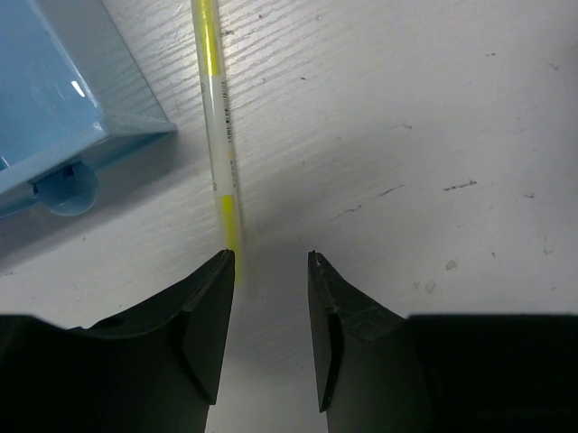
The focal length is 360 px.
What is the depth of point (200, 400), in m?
0.094
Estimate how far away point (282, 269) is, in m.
0.170
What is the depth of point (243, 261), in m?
0.167
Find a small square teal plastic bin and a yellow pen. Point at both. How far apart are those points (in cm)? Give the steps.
Small square teal plastic bin: pixel (79, 105), depth ~ 14.3 cm
Yellow pen: pixel (205, 27), depth ~ 13.9 cm
Gap in the image plane ~ 6.0 cm
Depth gap = 14.3 - 13.9 = 0.4 cm
Straight-line distance = sqrt(gap in the image plane**2 + depth gap**2) = sqrt(6.0**2 + 0.4**2) = 6.0 cm
